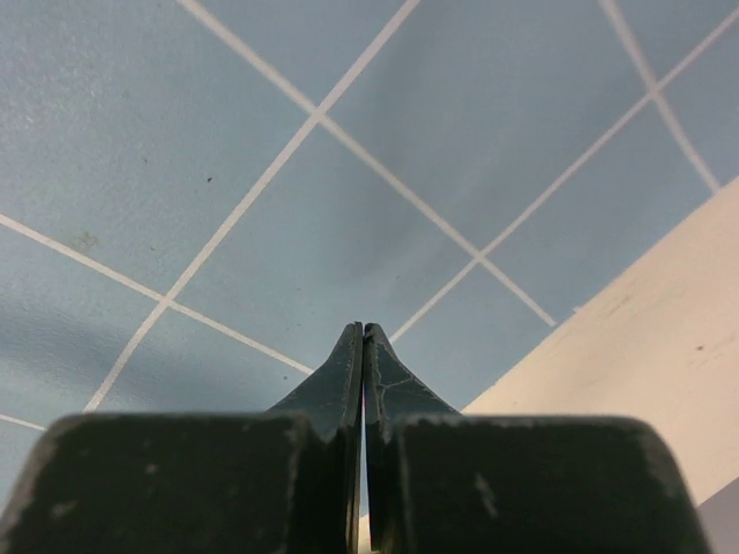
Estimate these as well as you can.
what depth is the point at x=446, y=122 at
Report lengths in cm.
14.2 centimeters

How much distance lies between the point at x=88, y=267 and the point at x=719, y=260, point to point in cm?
26.3 centimeters

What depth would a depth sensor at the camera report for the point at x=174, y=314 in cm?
15.8 centimeters

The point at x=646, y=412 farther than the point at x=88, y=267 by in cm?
12.8 centimeters

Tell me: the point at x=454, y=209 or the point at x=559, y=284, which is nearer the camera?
the point at x=454, y=209

